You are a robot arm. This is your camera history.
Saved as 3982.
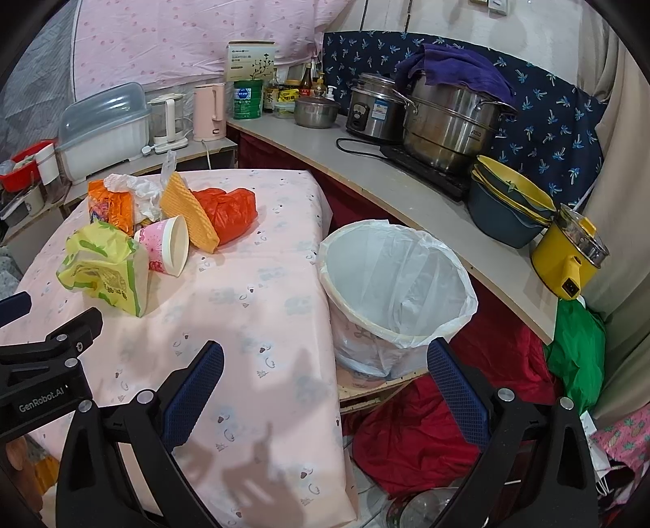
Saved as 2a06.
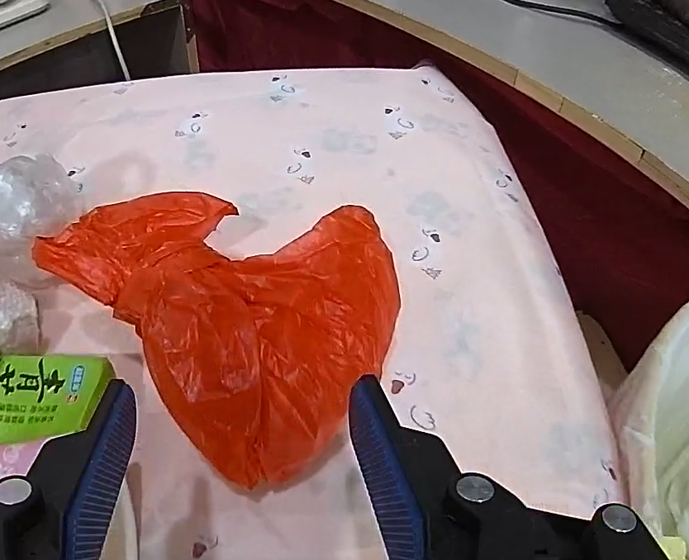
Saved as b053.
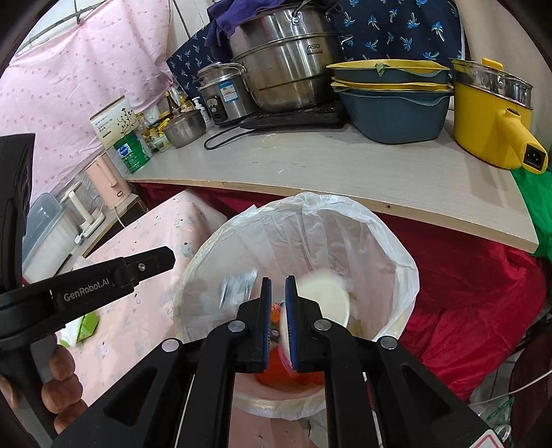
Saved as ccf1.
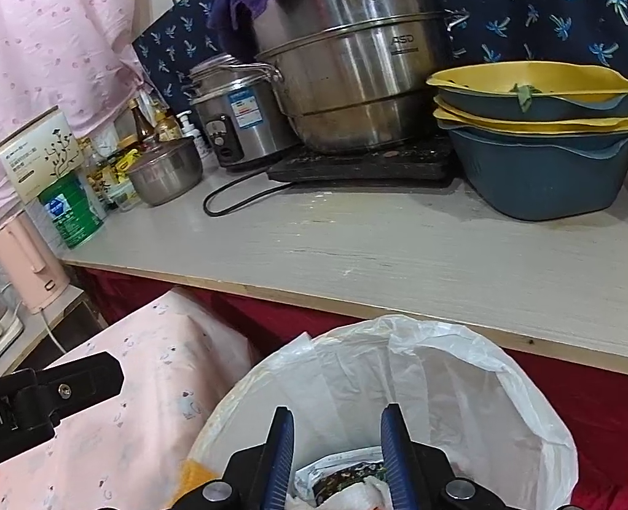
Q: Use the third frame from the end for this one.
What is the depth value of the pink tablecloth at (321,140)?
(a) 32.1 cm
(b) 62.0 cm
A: (a)
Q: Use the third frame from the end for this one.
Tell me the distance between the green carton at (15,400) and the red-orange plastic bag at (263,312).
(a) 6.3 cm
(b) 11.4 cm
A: (b)
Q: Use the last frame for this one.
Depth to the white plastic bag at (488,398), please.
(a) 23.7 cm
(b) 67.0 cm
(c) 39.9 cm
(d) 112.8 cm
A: (a)
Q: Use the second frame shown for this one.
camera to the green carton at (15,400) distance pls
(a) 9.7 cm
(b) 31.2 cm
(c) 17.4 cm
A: (c)
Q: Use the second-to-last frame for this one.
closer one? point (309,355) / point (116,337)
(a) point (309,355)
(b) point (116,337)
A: (a)
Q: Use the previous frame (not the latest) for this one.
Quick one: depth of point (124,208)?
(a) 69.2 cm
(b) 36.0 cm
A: (a)
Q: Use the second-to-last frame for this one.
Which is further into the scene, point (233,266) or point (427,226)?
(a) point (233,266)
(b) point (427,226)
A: (a)
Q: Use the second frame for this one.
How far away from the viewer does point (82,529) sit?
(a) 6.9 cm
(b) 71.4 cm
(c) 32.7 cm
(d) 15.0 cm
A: (a)
